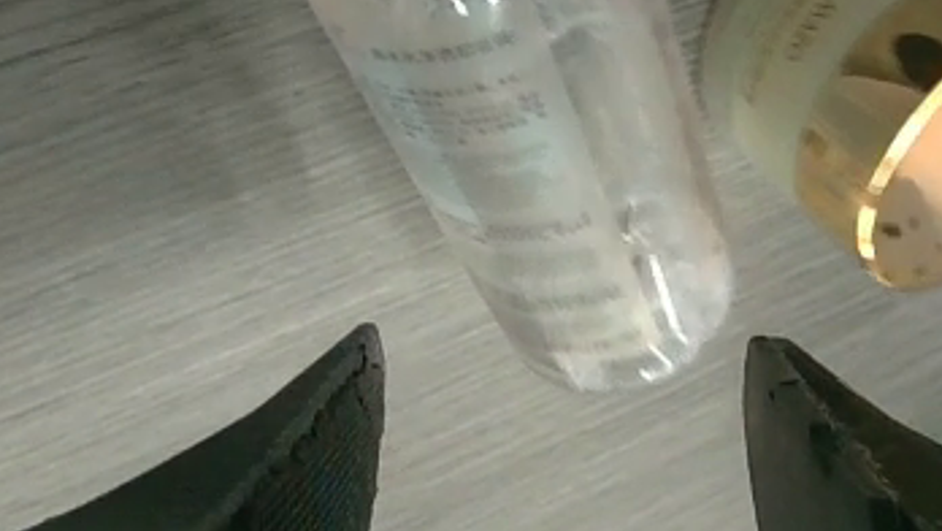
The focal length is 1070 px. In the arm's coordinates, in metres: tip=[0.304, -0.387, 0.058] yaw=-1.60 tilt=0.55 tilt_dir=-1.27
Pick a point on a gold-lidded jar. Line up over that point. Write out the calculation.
Gold-lidded jar: at (916, 82)
Going straight down, the gripper lands at: (563, 333)
Offset right in the image ≈ 0.056 m
Offset up in the image ≈ 0.027 m
Image right, in the arm's axes = (cos(yaw), sin(yaw)) = (cos(-1.60), sin(-1.60)) = (-0.029, -1.000)
Image up, in the arm's axes = (-sin(yaw), cos(yaw)) = (1.000, -0.029)
Move = offset right · image right + offset up · image up = 0.056 · (-0.029, -1.000) + 0.027 · (1.000, -0.029) = (0.025, -0.057) m
Target = tip + move = (0.304, -0.387) + (0.025, -0.057) = (0.329, -0.444) m
Length of the move = √(0.025² + (-0.057)²) = 0.062 m
Lined up before the move (within 0.02 m)? 0.062 ≥ 0.02, so no
